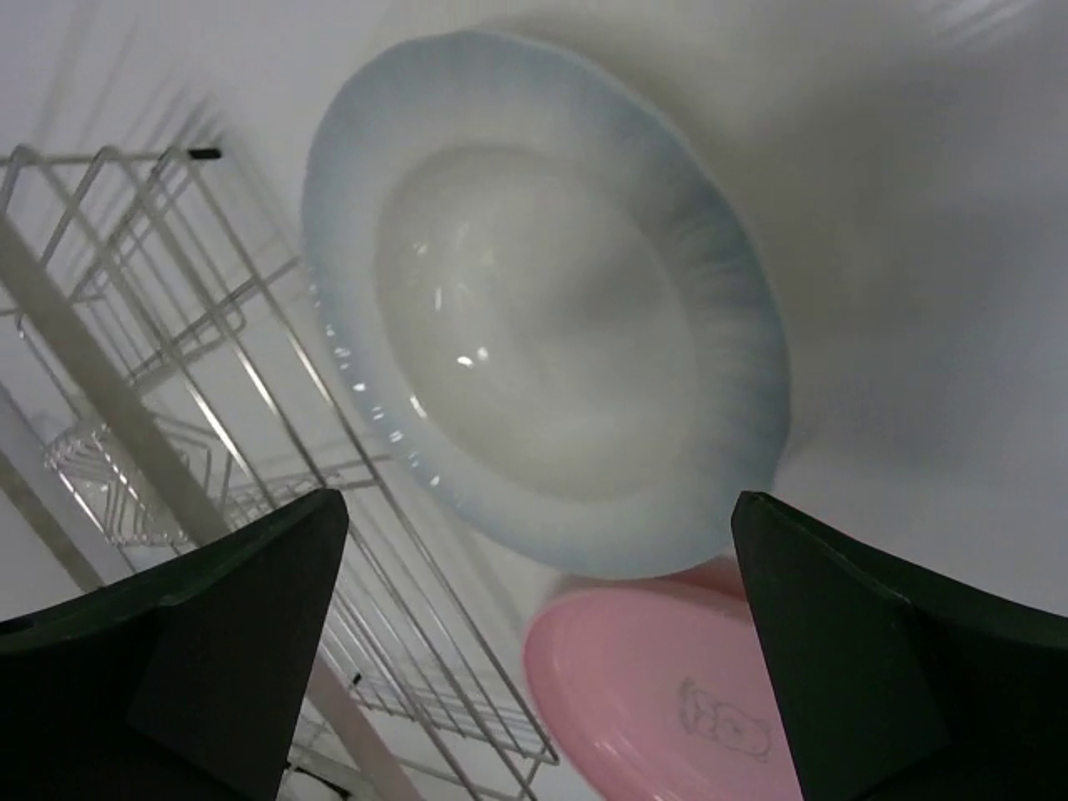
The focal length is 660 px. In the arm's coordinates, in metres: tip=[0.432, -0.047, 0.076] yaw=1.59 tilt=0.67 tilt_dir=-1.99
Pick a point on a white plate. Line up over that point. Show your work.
White plate: pixel (554, 332)
Going straight down, the gripper lands at: (699, 348)
Error right in the image ~ -0.057 m
Error up in the image ~ -0.012 m, ignoring height (the point only appears above the landing spot because of the viewpoint)
Image right, in the arm's axes = (cos(yaw), sin(yaw)) = (cos(1.59), sin(1.59)) = (-0.019, 1.000)
Image up, in the arm's axes = (-sin(yaw), cos(yaw)) = (-1.000, -0.019)
Move = error right * image right + error up * image up = -0.057 * (-0.019, 1.000) + (-0.012) * (-1.000, -0.019) = (0.013, -0.057) m
Target = tip + move = (0.432, -0.047) + (0.013, -0.057) = (0.445, -0.104) m
Length of the move = sqrt(0.013**2 + (-0.057)**2) = 0.058 m
Lined up already (within 0.02 m)? 0.058 >= 0.02, so no
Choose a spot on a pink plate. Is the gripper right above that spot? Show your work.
Pink plate: pixel (646, 675)
Going straight down, the gripper lands at: (699, 348)
Error right in the image ~ -0.001 m
Error up in the image ~ -0.173 m
Image right, in the arm's axes = (cos(yaw), sin(yaw)) = (cos(1.59), sin(1.59)) = (-0.019, 1.000)
Image up, in the arm's axes = (-sin(yaw), cos(yaw)) = (-1.000, -0.019)
Move = error right * image right + error up * image up = -0.001 * (-0.019, 1.000) + (-0.173) * (-1.000, -0.019) = (0.173, 0.002) m
Target = tip + move = (0.432, -0.047) + (0.173, 0.002) = (0.605, -0.045) m
Length of the move = sqrt(0.173**2 + 0.002**2) = 0.173 m
Lined up (within 0.02 m)? 0.173 >= 0.02, so no
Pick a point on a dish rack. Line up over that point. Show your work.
Dish rack: pixel (176, 267)
Going straight down, the gripper lands at: (699, 348)
Error right in the image ~ -0.323 m
Error up in the image ~ -0.043 m, ignoring height (the point only appears above the landing spot because of the viewpoint)
Image right, in the arm's axes = (cos(yaw), sin(yaw)) = (cos(1.59), sin(1.59)) = (-0.019, 1.000)
Image up, in the arm's axes = (-sin(yaw), cos(yaw)) = (-1.000, -0.019)
Move = error right * image right + error up * image up = -0.323 * (-0.019, 1.000) + (-0.043) * (-1.000, -0.019) = (0.049, -0.322) m
Target = tip + move = (0.432, -0.047) + (0.049, -0.322) = (0.481, -0.369) m
Length of the move = sqrt(0.049**2 + (-0.322)**2) = 0.326 m
Lined up already (within 0.02 m)? 0.326 >= 0.02, so no
